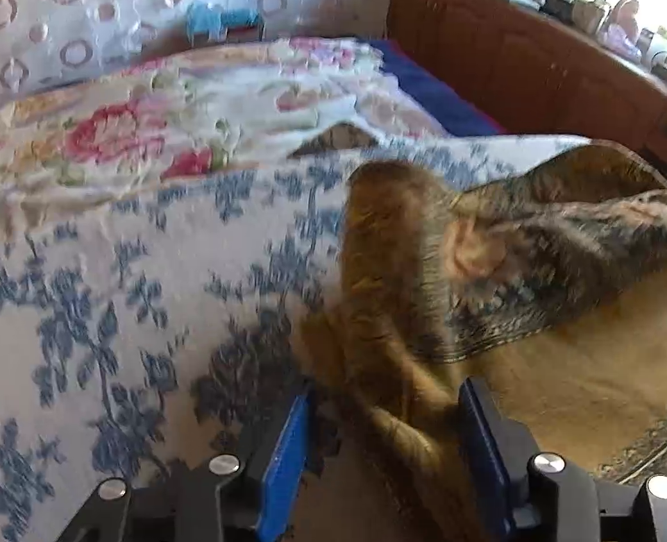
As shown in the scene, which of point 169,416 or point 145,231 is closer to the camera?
point 169,416

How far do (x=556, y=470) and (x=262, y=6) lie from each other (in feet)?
6.39

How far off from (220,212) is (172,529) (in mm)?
157

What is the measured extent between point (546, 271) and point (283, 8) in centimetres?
188.8

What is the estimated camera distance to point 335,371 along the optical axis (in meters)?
0.14

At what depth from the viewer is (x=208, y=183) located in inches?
8.17

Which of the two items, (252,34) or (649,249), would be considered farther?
(252,34)

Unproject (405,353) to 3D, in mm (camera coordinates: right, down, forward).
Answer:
(22, 26, 120)

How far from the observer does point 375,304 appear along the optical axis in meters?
0.13

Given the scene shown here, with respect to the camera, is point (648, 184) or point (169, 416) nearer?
point (169, 416)

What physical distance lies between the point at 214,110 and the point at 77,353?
0.79 m

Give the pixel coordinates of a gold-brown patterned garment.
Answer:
(573, 311)

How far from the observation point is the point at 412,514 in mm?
106

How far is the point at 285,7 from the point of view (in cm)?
153.8

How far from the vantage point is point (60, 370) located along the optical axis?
135 mm

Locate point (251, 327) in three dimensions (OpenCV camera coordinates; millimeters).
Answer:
(-34, 23, 157)

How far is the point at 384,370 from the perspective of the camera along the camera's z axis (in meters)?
0.12

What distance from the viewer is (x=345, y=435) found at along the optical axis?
126 millimetres
